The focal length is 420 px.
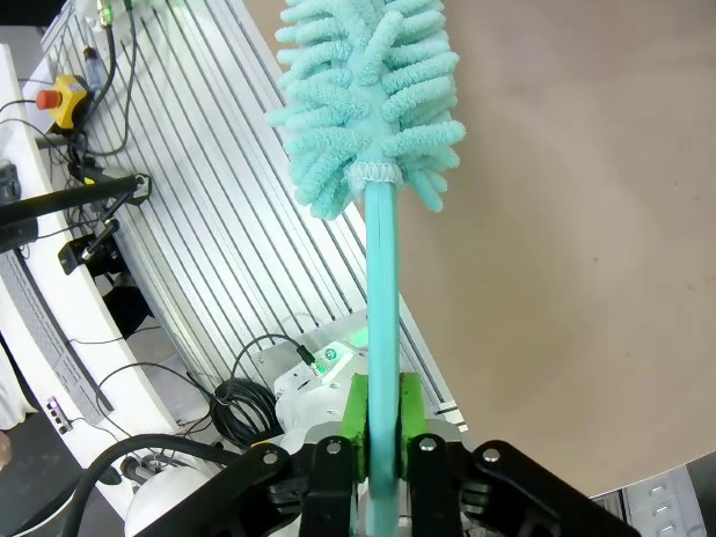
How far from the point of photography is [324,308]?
1.941 feet

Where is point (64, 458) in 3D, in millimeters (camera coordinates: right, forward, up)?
(-1729, 1832, -1114)

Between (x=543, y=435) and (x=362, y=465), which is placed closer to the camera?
(x=362, y=465)

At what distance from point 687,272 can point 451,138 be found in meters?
0.33

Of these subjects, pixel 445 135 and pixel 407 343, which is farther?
pixel 407 343

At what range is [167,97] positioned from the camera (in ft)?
1.87

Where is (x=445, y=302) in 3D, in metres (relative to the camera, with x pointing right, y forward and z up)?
(0.082, 0.385, -0.032)

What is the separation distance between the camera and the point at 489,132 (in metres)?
0.33

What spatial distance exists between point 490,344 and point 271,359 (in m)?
0.38

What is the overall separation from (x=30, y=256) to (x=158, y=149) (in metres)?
0.37

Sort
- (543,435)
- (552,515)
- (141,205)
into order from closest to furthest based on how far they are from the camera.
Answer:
(552,515), (543,435), (141,205)

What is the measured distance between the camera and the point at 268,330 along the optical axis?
0.64 meters

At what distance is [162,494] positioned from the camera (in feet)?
0.90

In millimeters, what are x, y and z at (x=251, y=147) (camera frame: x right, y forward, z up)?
(-148, 552, 169)

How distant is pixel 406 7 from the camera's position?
0.12m

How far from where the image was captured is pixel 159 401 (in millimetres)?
667

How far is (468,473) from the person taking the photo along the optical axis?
95mm

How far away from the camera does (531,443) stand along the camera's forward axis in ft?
1.31

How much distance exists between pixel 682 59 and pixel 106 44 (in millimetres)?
817

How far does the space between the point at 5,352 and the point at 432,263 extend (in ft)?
4.05

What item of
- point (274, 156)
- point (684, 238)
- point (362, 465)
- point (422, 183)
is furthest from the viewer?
point (274, 156)

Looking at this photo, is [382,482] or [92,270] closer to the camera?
[382,482]

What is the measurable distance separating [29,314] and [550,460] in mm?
974
